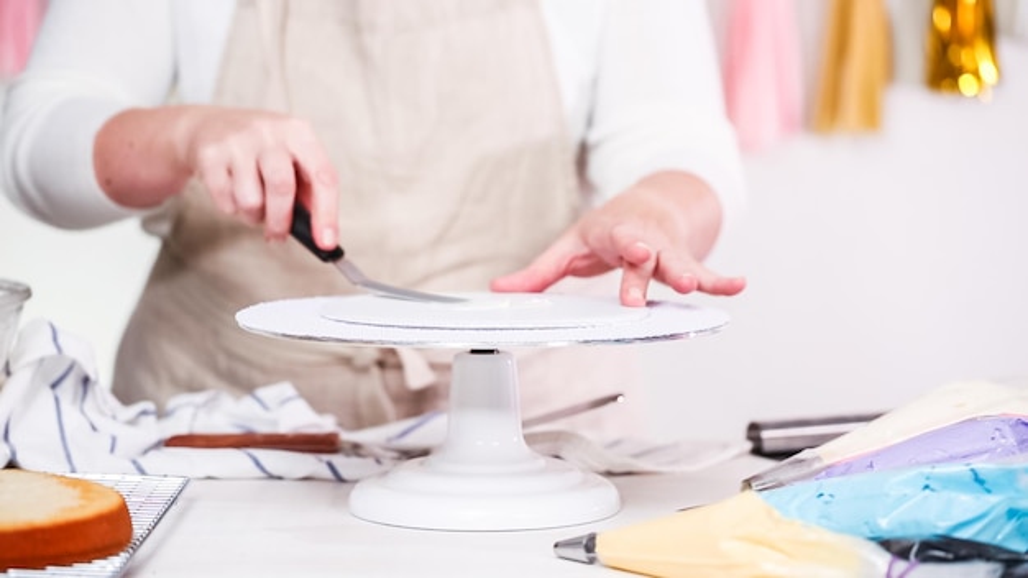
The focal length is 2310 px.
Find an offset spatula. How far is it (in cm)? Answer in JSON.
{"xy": [352, 268], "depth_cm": 154.6}
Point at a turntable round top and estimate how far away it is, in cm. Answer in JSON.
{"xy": [478, 322], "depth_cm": 136.3}
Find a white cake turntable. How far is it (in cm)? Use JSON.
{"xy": [483, 398], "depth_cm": 143.4}
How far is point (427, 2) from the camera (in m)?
2.04
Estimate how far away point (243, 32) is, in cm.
199.6
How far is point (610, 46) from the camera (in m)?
2.02
